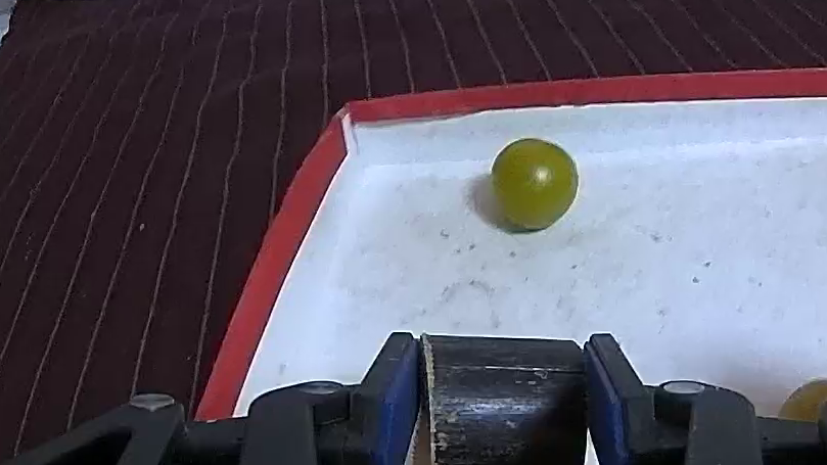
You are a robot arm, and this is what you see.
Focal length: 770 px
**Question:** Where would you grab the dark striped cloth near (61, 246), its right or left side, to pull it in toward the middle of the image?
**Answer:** Right.

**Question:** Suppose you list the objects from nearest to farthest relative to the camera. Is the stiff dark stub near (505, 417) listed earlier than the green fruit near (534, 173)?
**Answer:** Yes.

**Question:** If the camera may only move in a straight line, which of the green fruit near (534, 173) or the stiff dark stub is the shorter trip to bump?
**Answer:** The stiff dark stub.

